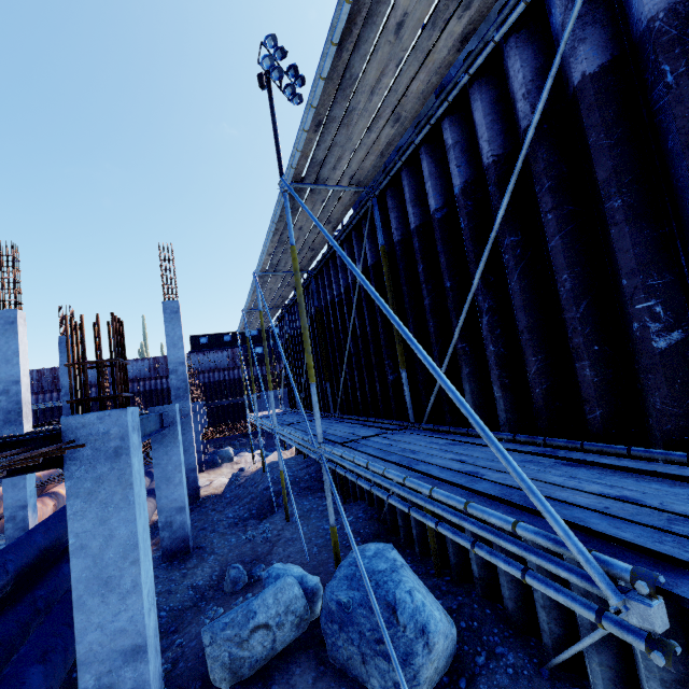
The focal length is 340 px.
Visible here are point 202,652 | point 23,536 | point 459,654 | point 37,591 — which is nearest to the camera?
point 459,654

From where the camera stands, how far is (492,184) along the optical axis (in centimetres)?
360

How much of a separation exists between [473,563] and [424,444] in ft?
6.38

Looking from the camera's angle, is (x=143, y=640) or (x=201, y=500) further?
(x=201, y=500)

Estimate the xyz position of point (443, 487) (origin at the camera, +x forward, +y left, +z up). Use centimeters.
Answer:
(255, -73, -106)

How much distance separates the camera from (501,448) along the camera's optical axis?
5.44ft

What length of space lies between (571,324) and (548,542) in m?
2.10

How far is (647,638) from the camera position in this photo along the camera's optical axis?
1177mm

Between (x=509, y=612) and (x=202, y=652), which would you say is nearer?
(x=509, y=612)

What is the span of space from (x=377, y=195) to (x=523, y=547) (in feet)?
17.4

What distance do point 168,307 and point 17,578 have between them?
9253mm

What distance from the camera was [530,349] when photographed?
11.1 ft

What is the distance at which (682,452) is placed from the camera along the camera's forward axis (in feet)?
7.43

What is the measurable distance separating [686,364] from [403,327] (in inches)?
76.7

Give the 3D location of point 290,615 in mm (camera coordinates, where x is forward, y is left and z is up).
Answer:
(4184, 660, -3288)

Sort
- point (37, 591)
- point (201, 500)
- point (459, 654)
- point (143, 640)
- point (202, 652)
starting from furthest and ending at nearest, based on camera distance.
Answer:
point (201, 500)
point (37, 591)
point (202, 652)
point (459, 654)
point (143, 640)

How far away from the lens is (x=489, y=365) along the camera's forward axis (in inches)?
154

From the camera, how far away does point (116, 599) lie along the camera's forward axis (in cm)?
355

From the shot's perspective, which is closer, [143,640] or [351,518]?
[143,640]

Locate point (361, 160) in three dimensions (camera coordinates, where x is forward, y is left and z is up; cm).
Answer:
(500, -24, 266)

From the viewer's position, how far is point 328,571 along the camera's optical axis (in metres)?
5.79

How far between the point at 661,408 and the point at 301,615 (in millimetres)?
4418

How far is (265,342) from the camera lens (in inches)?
343
